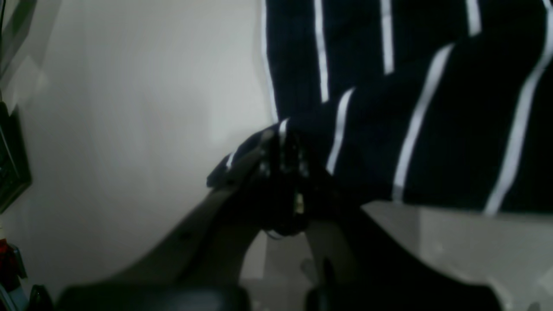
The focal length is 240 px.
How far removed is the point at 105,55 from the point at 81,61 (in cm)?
3.7

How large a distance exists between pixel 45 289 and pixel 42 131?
275mm

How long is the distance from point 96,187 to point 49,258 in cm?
21.2

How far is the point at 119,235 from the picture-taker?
21.9 centimetres

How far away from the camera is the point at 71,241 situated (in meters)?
0.274

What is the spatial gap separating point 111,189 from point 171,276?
202mm

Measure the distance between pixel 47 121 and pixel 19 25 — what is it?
0.107m

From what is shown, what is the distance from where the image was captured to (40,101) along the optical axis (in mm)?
247

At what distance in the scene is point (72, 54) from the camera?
0.661ft

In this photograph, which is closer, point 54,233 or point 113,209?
point 113,209

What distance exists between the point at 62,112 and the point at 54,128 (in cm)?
3.1

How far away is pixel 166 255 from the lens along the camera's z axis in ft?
0.186

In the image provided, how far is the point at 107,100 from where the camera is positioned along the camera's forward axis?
188 mm

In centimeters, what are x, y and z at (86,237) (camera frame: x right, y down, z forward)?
(-21.2, 8.7, 25.3)

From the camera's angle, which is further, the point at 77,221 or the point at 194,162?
the point at 77,221

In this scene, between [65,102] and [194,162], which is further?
[65,102]

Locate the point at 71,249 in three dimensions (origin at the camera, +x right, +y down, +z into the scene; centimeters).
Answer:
(-25.4, 11.0, 27.9)

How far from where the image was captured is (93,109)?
199 mm

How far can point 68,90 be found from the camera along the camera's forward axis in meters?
0.214

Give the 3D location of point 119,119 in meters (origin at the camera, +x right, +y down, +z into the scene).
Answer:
(-0.128, -0.030, 0.184)

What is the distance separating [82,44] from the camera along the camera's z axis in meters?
0.191
